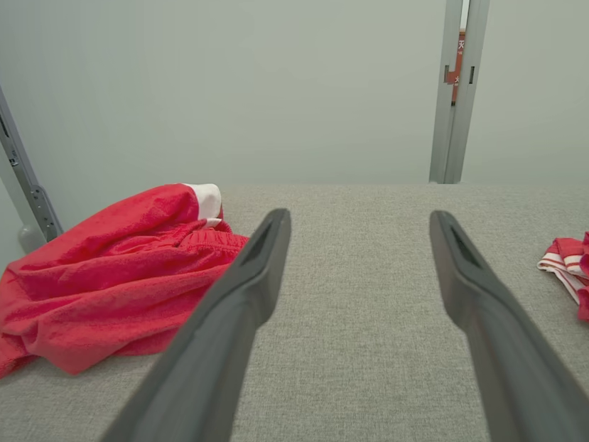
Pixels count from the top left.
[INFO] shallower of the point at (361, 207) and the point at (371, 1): point at (361, 207)
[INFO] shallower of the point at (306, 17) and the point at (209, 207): point at (209, 207)
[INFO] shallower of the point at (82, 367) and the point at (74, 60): point at (82, 367)
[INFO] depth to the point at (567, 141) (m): 0.677
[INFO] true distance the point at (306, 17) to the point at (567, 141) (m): 0.625
